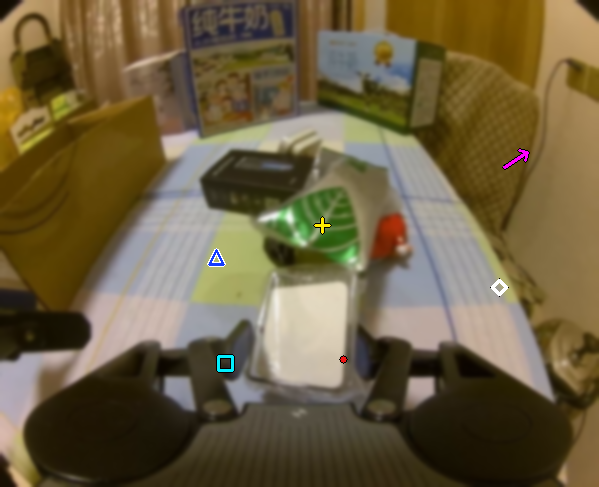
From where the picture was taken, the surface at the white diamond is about 9.0 inches away.
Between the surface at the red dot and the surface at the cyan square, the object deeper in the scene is the surface at the red dot.
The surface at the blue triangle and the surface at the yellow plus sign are 5.2 inches apart.
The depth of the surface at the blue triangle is 10.6 inches.
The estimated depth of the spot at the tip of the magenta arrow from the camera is 23.7 inches.
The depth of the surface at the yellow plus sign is 7.1 inches.
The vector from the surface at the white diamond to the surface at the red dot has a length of 8.5 inches.
